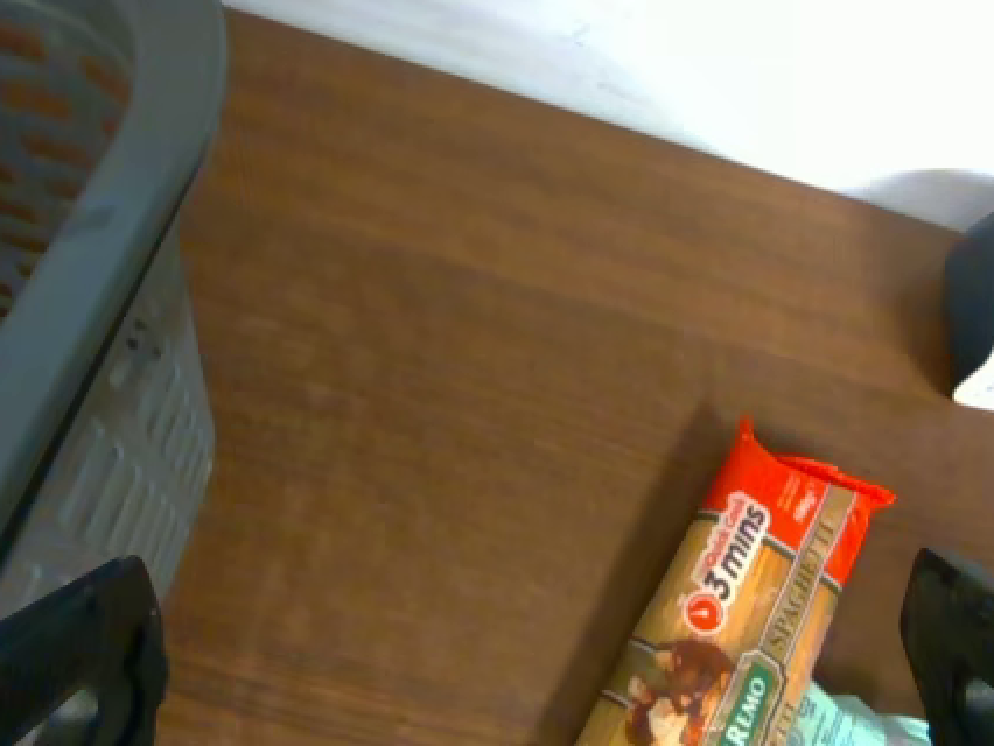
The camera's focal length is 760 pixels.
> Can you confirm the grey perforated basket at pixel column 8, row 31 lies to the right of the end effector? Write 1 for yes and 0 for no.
0
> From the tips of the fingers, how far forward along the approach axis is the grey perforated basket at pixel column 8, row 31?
16 centimetres.
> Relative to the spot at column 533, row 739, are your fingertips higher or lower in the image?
Higher.
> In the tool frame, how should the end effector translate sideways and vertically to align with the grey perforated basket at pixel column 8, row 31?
15 centimetres to the left and 5 centimetres up.
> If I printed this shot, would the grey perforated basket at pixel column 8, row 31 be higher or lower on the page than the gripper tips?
Higher.
